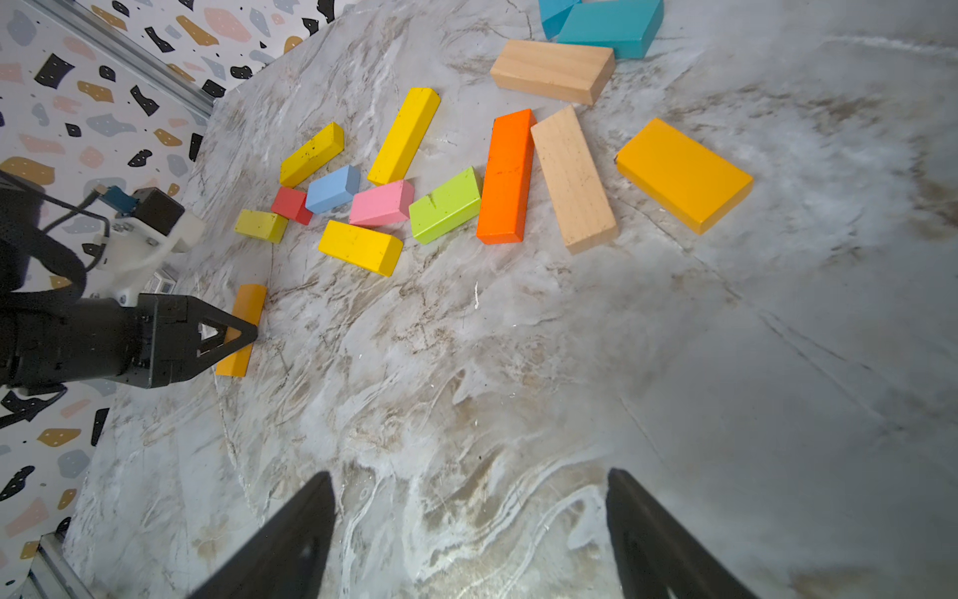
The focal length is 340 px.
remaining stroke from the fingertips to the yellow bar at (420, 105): 27 centimeters.
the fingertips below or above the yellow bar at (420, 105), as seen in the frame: Below.
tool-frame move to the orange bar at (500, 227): 2 centimeters to the right, 3 centimeters up, 15 centimeters forward.
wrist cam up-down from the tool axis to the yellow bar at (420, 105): 10 centimeters up.
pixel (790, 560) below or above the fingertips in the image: Below.
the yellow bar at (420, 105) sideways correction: 5 centimeters to the left.
